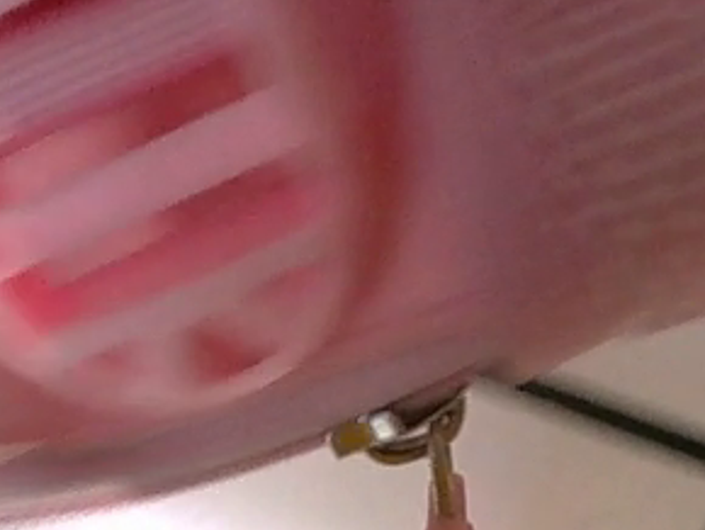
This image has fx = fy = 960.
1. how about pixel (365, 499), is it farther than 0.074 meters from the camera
yes
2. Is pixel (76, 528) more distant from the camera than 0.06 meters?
yes
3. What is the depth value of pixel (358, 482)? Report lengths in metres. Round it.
0.11 meters
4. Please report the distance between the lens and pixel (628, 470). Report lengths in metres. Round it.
0.10 meters
